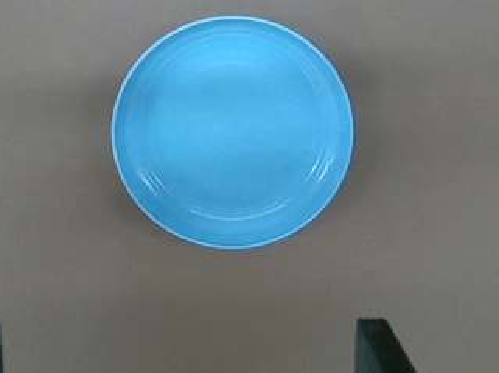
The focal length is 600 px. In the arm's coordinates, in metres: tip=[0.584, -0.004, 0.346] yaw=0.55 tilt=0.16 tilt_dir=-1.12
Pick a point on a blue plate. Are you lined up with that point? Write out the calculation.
Blue plate: at (235, 128)
Spot straight below the gripper: (211, 77)
Error right in the picture: about 0.019 m
Error up in the picture: about -0.043 m
Picture right, in the arm's axes = (cos(yaw), sin(yaw)) = (cos(0.55), sin(0.55)) = (0.853, 0.523)
Picture up, in the arm's axes = (-sin(yaw), cos(yaw)) = (-0.523, 0.853)
Move = error right * picture right + error up * picture up = 0.019 * (0.853, 0.523) + (-0.043) * (-0.523, 0.853) = (0.039, -0.027) m
Goal = tip + move = (0.584, -0.004) + (0.039, -0.027) = (0.623, -0.031) m
Length of the move = sqrt(0.039^2 + (-0.027)^2) = 0.047 m
Lined up (within 0.02 m)? 0.047 >= 0.02, so no
